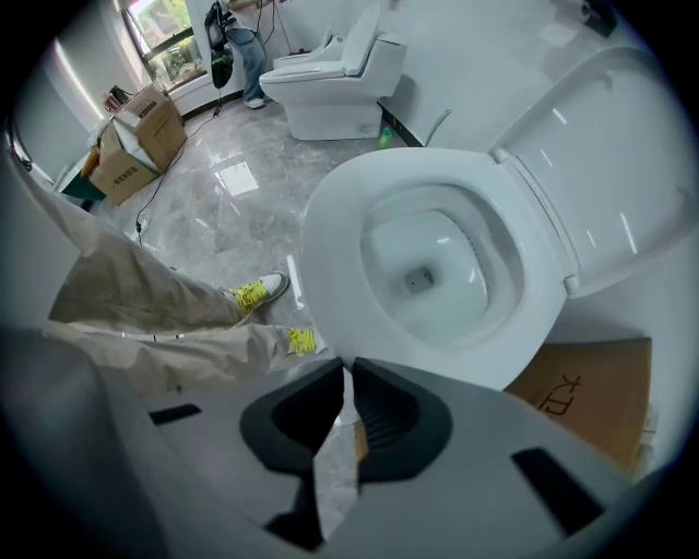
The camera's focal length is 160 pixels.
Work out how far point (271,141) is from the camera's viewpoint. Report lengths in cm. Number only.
87.0
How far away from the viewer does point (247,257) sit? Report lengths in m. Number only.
0.650
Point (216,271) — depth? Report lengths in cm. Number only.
62.1
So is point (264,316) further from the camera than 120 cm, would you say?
No
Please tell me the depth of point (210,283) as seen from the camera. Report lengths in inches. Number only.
23.8
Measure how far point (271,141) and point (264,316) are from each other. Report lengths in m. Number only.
1.118
